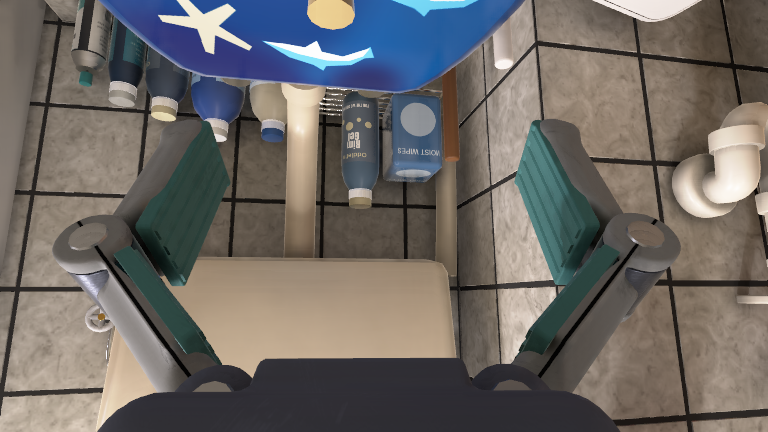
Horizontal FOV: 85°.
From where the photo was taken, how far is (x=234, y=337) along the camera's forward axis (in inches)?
20.93

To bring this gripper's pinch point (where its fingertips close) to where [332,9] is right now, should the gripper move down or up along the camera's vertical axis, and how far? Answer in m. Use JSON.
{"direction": "up", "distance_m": 0.073}

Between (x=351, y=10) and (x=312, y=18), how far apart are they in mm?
19

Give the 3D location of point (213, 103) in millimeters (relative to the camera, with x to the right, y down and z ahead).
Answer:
(-267, -176, 655)

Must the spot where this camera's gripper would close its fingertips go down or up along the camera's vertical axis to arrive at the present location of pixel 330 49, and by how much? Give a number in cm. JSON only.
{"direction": "up", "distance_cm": 13.3}

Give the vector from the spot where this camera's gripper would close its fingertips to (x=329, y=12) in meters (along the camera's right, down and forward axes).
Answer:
(-0.021, -0.072, 0.057)

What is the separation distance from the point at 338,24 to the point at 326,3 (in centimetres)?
1.5

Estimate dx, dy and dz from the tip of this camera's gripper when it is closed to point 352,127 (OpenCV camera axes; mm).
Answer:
(-47, -122, 542)

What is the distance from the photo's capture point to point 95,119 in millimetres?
707

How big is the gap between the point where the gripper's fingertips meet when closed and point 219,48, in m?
0.318

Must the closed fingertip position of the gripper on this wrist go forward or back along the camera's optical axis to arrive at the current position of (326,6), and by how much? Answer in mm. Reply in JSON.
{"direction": "forward", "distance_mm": 53}

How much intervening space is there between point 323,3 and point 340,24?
0.016m

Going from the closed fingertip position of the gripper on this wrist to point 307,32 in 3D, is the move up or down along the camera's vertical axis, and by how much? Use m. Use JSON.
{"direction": "up", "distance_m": 0.137}

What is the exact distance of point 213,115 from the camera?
0.664 m

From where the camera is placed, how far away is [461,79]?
0.792 metres

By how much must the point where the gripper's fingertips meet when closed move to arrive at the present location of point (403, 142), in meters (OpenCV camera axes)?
(0.035, -0.098, 0.539)

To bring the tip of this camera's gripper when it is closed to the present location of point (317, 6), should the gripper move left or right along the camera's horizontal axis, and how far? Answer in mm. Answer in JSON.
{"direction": "left", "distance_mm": 26}

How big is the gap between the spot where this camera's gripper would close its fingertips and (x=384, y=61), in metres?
0.300

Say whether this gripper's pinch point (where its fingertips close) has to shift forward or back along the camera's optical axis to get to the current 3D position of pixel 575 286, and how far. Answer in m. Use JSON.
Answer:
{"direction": "back", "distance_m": 0.051}

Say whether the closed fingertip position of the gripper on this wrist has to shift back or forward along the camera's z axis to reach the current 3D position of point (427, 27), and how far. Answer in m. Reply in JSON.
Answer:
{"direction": "forward", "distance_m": 0.220}
